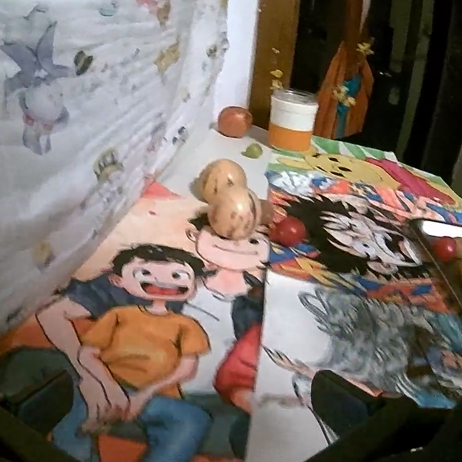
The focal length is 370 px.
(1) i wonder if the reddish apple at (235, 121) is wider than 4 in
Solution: No.
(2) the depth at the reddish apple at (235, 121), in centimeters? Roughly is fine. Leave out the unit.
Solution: 64
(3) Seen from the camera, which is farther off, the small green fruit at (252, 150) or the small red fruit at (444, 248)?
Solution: small green fruit
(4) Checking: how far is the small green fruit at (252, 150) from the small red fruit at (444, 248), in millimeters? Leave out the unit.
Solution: 339
